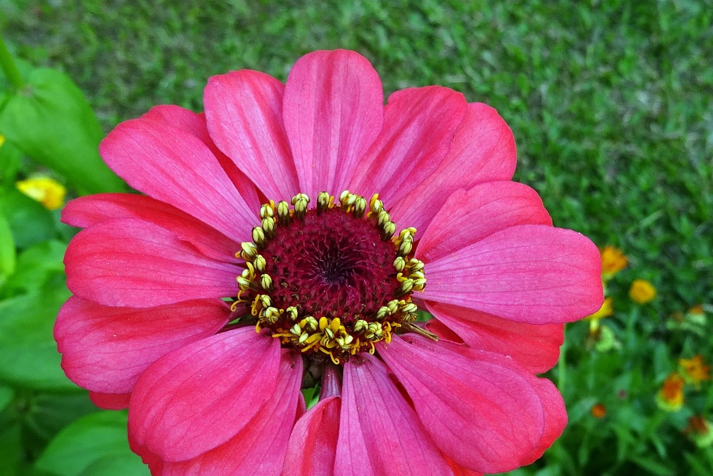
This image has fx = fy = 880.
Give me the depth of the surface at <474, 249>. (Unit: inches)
Its depth is about 5.2 inches.
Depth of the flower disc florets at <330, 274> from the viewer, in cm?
About 13.5 centimetres.
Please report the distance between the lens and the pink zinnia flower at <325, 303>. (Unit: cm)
The depth is 13.2 centimetres.
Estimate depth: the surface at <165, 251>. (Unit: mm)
Estimated at 124 millimetres.
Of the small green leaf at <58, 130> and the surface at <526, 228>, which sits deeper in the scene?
The small green leaf at <58, 130>, by depth.
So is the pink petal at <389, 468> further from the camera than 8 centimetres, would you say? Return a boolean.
true
